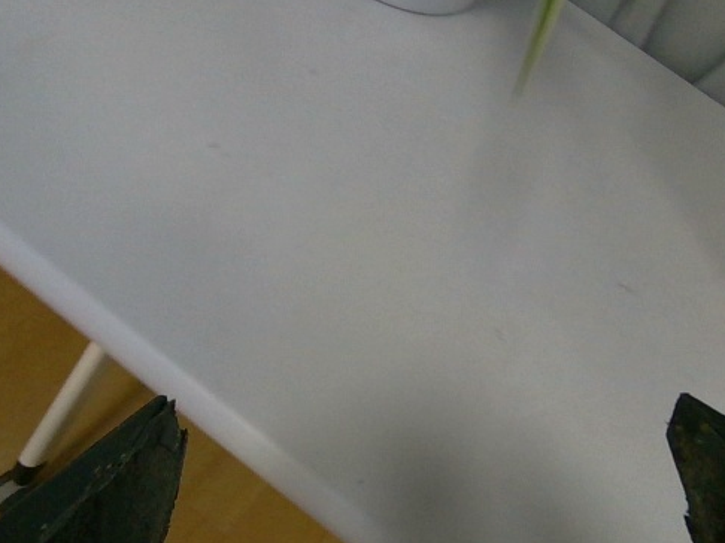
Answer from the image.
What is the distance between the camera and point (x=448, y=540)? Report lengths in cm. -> 22.8
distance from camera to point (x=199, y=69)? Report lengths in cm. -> 35.1
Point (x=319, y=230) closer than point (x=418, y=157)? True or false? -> true
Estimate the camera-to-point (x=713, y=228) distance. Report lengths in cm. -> 42.0
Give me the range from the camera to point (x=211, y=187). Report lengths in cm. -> 29.9
